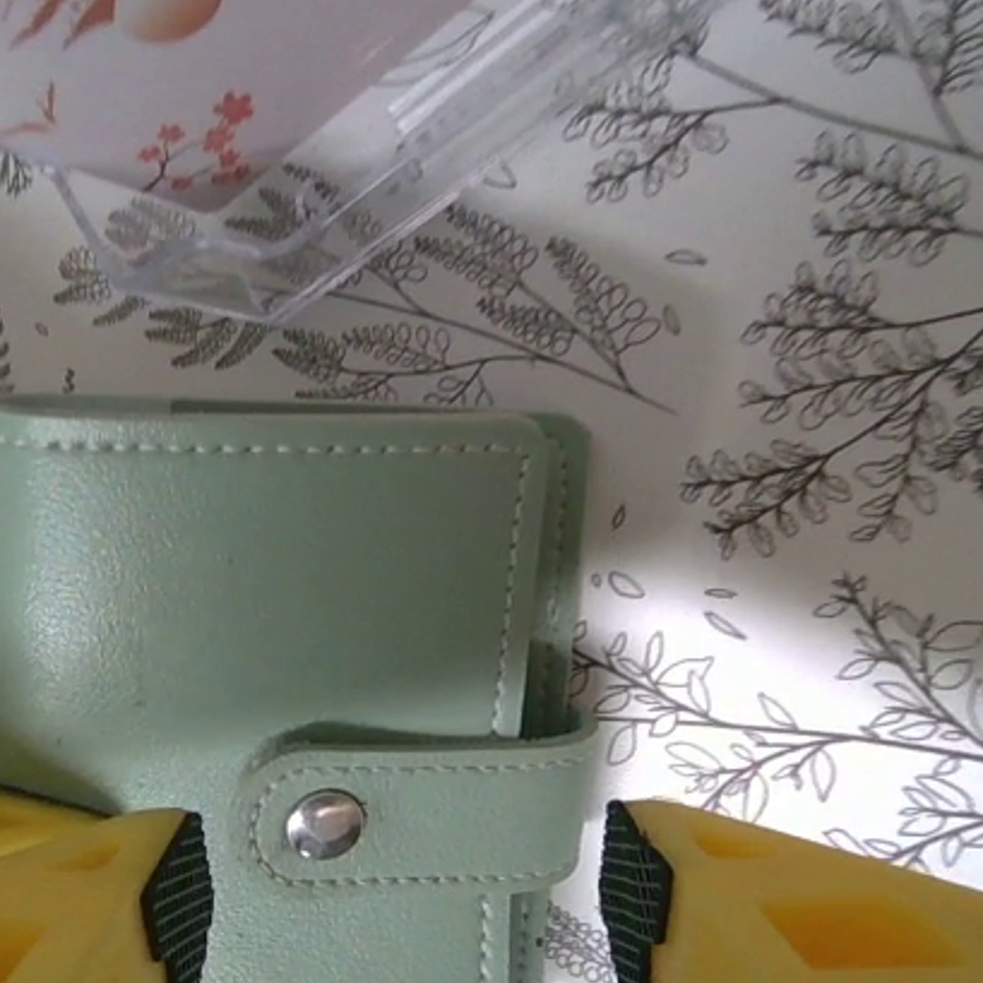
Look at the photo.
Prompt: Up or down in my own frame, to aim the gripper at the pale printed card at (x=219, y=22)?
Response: Up.

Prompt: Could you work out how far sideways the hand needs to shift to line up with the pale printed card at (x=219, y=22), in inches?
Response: 0.9 in to the left.

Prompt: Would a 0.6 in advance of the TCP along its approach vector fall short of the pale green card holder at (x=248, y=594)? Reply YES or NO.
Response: YES.

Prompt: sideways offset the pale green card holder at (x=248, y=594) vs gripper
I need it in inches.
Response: 0.7 in to the left.

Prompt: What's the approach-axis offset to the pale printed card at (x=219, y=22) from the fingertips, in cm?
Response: 5.6 cm.

